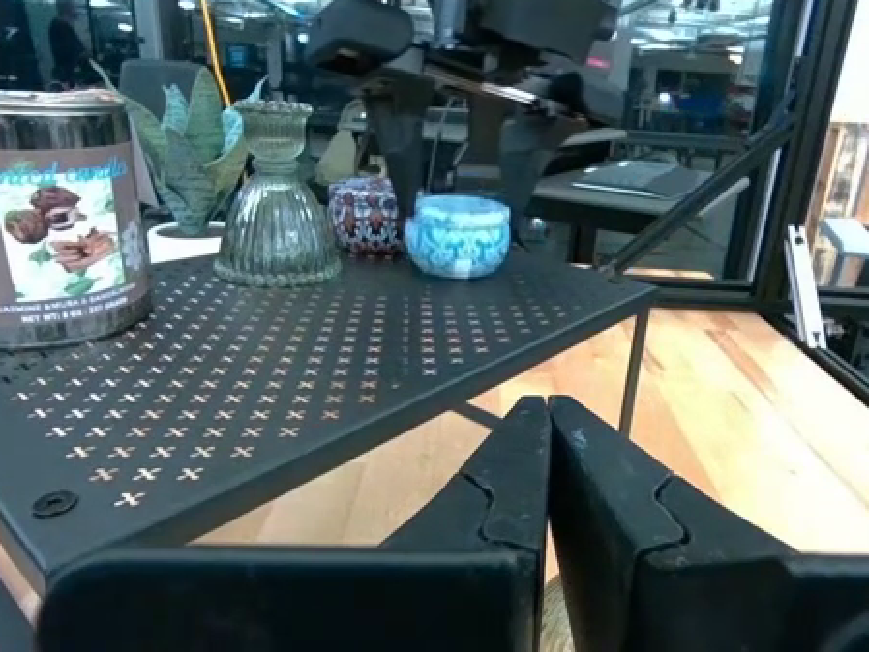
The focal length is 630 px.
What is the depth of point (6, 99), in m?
0.215
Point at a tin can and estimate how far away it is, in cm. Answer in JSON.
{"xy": [14, 202], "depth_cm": 22.1}
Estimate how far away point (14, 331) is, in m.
0.236
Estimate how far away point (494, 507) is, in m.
0.066
